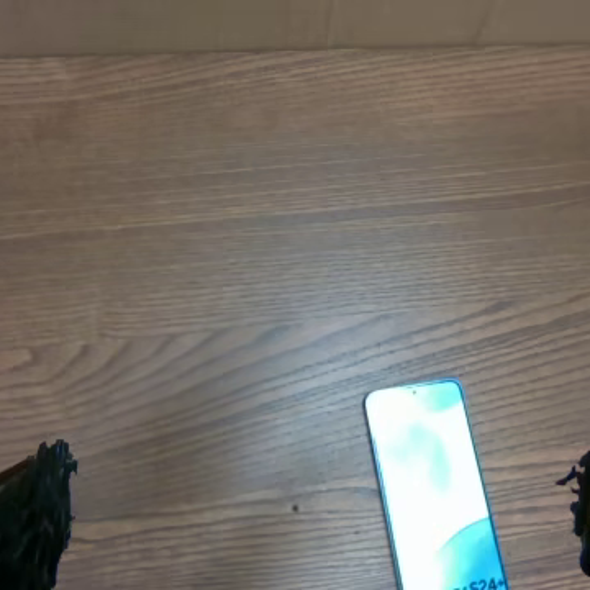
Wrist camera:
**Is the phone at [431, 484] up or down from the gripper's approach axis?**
Down

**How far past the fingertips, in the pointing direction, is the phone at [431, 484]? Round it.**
Approximately 21 centimeters

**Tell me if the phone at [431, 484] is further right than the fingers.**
Yes

